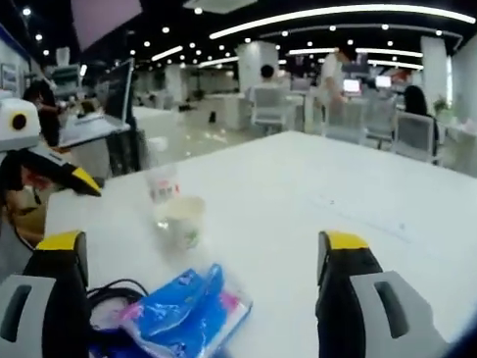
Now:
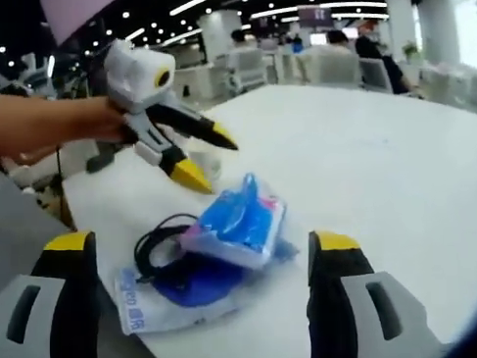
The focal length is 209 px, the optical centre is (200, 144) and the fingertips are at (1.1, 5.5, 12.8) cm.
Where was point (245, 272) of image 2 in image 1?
out of view
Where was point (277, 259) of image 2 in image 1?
out of view
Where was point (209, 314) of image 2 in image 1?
out of view
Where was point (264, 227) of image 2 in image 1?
[209, 332]
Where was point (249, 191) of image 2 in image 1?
[212, 283]
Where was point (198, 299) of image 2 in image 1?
out of view
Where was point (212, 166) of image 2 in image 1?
[186, 234]
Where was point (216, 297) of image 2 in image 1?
out of view
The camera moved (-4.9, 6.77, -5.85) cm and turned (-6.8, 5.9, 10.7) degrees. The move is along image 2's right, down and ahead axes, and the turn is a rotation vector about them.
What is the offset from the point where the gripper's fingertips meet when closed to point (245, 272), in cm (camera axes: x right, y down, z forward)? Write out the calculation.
In image 1: out of view, so can't triangulate
Depth ≈ 20.3 cm
Right of the camera ≈ 5.2 cm
Down from the camera ≈ 14.7 cm
Offset = (right, down, depth) − fingertips = (5.2, 14.7, 20.3) − (1.1, 5.5, 12.8) = (4.1, 9.2, 7.5) cm
Between the fingers? no
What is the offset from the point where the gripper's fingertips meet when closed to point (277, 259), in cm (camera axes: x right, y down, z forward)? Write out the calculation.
In image 1: out of view, so can't triangulate
Depth ≈ 20.6 cm
Right of the camera ≈ 9.1 cm
Down from the camera ≈ 13.6 cm
Offset = (right, down, depth) − fingertips = (9.1, 13.6, 20.6) − (1.1, 5.5, 12.8) = (8.0, 8.1, 7.8) cm
Between the fingers? no
